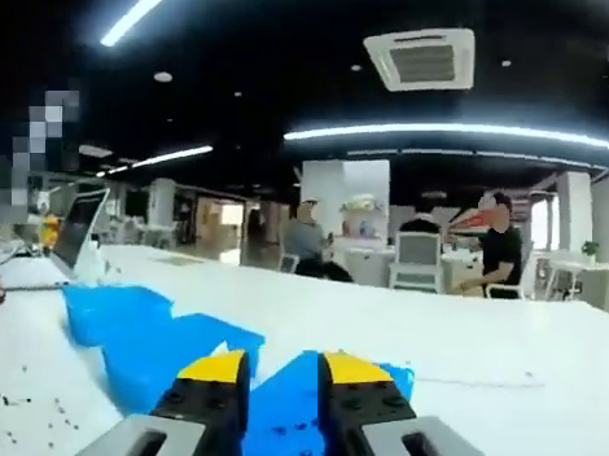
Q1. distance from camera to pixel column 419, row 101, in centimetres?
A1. I'd say 280.0 centimetres.

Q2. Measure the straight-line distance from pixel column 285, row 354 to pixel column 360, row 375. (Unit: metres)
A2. Estimated: 0.310 metres.

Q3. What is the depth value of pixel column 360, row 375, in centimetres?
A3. Its depth is about 9.1 centimetres.

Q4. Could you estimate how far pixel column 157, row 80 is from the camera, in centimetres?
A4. Roughly 263.1 centimetres from the viewpoint.

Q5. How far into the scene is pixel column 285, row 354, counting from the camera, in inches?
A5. Pixel column 285, row 354 sits about 14.5 inches away.

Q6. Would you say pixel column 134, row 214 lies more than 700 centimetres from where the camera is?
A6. No

